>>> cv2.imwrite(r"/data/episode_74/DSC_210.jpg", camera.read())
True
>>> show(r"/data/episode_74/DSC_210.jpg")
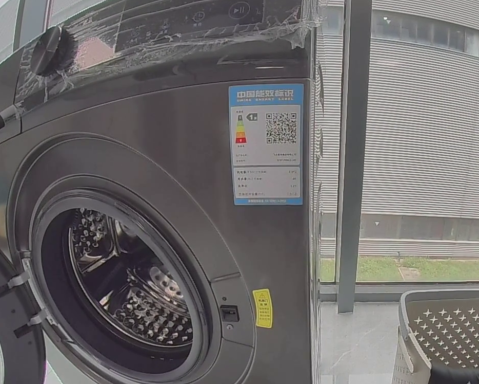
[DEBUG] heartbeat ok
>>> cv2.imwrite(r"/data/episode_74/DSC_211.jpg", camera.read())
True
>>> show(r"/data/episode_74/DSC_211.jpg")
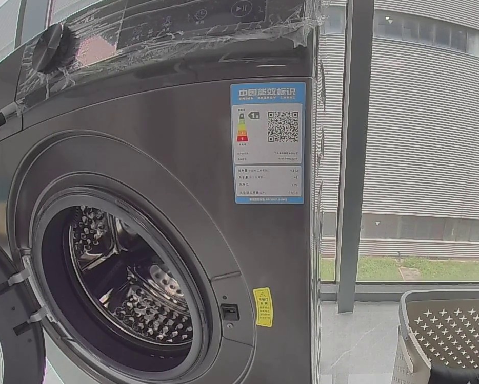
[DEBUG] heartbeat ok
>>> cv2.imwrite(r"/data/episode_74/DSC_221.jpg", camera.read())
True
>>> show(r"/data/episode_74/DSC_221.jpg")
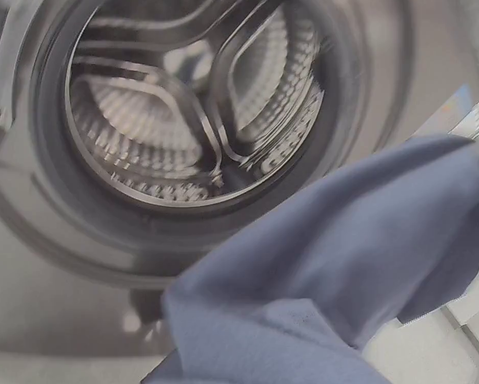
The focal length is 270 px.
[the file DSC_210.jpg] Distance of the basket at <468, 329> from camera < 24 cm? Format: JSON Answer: {"result": false}
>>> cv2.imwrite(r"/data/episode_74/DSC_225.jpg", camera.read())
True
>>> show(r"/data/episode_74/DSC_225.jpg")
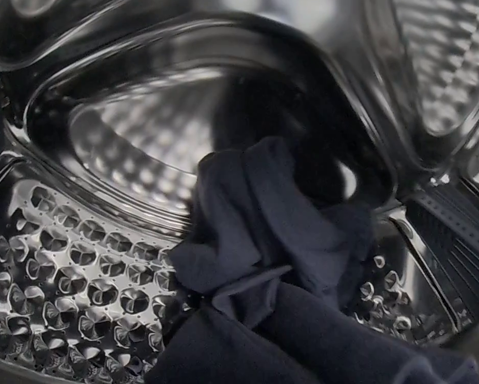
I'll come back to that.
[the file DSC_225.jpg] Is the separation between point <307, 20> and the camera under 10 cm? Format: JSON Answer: {"result": false}
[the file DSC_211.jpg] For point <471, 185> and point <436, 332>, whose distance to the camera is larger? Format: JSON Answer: {"result": "point <471, 185>"}
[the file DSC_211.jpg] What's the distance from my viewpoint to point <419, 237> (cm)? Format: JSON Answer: {"result_cm": 90.4}
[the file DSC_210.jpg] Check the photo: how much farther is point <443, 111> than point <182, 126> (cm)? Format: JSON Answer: {"result_cm": 51.3}
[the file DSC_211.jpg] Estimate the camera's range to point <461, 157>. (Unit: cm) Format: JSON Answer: {"result_cm": 78.8}
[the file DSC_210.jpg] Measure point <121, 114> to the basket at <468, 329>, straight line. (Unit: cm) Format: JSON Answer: {"result_cm": 76.6}
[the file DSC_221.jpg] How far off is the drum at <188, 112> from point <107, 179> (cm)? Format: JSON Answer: {"result_cm": 25.3}
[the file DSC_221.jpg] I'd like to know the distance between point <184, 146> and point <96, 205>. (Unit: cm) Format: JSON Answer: {"result_cm": 30.1}
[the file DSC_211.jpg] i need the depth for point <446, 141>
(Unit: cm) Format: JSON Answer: {"result_cm": 79.7}
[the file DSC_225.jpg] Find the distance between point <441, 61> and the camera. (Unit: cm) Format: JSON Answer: {"result_cm": 19.2}
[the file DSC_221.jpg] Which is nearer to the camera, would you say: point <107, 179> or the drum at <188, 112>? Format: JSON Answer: {"result": "point <107, 179>"}
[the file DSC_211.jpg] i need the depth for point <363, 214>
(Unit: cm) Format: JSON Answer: {"result_cm": 95.9}
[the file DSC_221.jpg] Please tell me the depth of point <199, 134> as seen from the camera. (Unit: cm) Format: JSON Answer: {"result_cm": 58.0}
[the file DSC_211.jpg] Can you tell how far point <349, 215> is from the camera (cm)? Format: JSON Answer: {"result_cm": 83.7}
